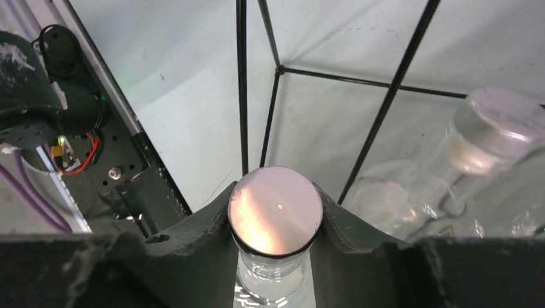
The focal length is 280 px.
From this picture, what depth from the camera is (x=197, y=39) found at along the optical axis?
12.76 inches

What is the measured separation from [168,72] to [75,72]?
109mm

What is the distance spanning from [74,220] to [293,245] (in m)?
0.361

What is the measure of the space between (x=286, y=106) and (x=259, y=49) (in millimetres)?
74

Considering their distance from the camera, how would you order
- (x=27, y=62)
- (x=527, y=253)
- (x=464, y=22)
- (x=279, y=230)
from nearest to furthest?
(x=527, y=253) → (x=279, y=230) → (x=27, y=62) → (x=464, y=22)

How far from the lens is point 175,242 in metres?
0.071

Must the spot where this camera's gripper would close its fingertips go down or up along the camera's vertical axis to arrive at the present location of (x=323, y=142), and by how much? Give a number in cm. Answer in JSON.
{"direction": "up", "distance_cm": 3.1}

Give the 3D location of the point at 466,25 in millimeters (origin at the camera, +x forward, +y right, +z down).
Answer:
(303, 213, -142)

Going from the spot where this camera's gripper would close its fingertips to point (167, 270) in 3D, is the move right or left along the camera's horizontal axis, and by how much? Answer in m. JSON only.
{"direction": "left", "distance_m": 0.018}

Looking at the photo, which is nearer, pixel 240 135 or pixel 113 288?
pixel 113 288

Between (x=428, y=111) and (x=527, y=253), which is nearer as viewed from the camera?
(x=527, y=253)

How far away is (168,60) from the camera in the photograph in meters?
0.328

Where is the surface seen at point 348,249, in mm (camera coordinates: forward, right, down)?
(63, 17, 22)

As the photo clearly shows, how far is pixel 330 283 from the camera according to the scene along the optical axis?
76 mm

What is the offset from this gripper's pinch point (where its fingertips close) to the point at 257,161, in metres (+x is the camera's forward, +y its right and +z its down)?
(0.179, -0.020, -0.010)

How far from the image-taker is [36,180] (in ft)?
1.131

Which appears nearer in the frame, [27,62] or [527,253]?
[527,253]

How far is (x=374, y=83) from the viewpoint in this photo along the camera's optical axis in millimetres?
311

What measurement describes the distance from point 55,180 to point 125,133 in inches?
4.48

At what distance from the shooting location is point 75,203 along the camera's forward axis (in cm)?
34.1

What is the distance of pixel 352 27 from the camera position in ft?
1.021

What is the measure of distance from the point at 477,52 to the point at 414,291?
363 millimetres

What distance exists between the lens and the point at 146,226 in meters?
0.338

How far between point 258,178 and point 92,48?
13.51 inches

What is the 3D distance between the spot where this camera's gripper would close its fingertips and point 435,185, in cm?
9.3

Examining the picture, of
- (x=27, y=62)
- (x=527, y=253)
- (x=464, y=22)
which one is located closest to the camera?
(x=527, y=253)

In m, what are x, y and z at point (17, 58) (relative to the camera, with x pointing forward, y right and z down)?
(0.215, -0.201, -0.075)
